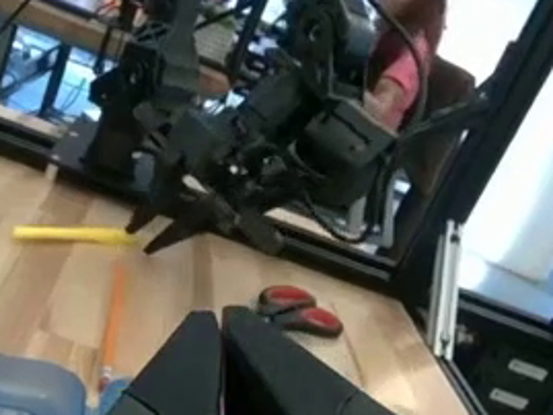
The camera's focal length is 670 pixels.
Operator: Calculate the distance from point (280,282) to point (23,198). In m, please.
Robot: 0.271 meters
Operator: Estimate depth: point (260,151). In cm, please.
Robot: 57.7 centimeters
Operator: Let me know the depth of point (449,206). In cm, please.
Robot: 75.8 centimeters
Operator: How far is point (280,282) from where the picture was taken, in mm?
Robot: 692 millimeters
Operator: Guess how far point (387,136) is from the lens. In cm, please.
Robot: 56.8 centimeters
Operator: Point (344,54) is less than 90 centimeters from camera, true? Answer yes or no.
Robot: yes
